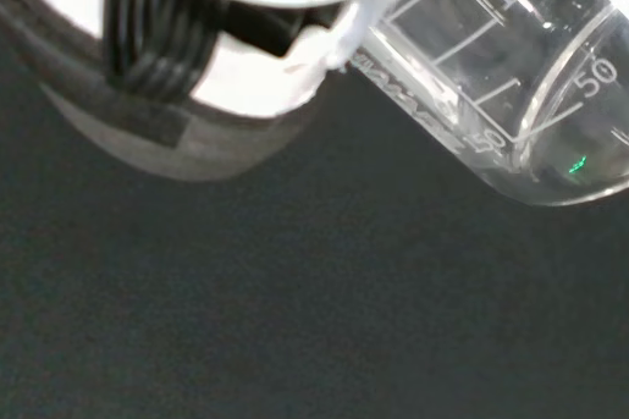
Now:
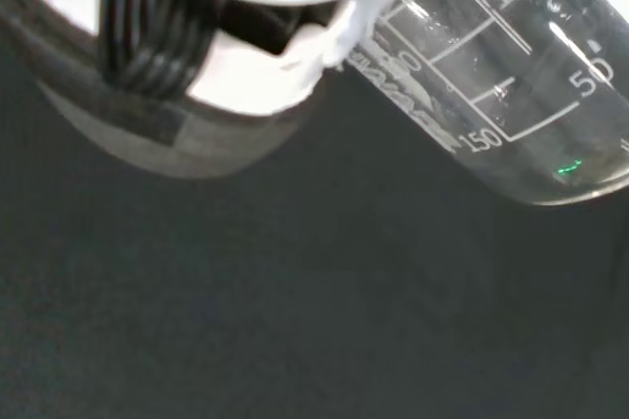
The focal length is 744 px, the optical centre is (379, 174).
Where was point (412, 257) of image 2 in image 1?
[476, 265]
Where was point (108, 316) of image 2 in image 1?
[157, 321]
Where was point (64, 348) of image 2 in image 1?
[113, 352]
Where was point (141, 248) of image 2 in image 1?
[191, 251]
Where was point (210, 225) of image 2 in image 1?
[262, 229]
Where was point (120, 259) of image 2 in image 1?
[170, 262]
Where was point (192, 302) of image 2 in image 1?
[243, 308]
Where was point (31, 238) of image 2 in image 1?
[81, 240]
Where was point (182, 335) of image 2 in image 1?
[233, 342]
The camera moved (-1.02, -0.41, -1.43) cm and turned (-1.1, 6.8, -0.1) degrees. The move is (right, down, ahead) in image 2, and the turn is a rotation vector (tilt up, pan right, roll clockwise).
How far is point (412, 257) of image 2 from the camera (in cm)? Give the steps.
Match in image 1: (476, 265)
Lens distortion: small
With the camera's turn undone = (476, 265) rotated by (1.1, -6.8, 0.1) degrees = (387, 250)
Shift in x = 387 - 412 = -25 px
Pixels from centre = 387 - 379 = 8 px
Depth = (focal length * move right - pixels from centre * move ahead) / shift = (744 * (-1.02) - 8 * (-1.43)) / (-25) = (-758.88 - (-11.44)) / (-25) = -747.44 / (-25) = 29.9 cm
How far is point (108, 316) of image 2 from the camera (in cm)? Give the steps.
Match in image 1: (157, 321)
Lens distortion: small
With the camera's turn undone = (157, 321) rotated by (1.1, -6.8, 0.1) degrees = (58, 312)
Shift in x = 58 - 108 = -50 px
Pixels from centre = 58 - 379 = -321 px
Depth = (focal length * move right - pixels from centre * move ahead) / shift = (744 * (-1.02) - (-321) * (-1.43)) / (-50) = (-758.88 - 459.03) / (-50) = -1217.91 / (-50) = 24.4 cm
